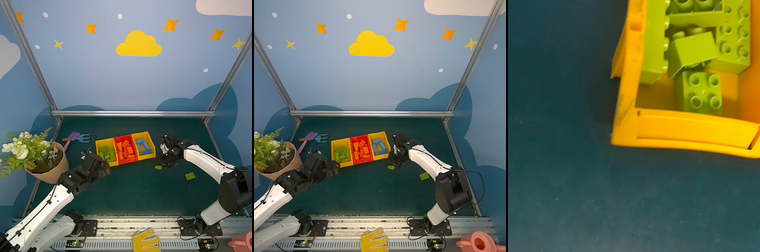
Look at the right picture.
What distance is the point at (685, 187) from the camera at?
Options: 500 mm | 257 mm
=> 257 mm
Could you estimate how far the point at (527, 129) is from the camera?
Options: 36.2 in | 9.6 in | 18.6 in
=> 9.6 in
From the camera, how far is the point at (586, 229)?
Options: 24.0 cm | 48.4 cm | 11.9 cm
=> 24.0 cm
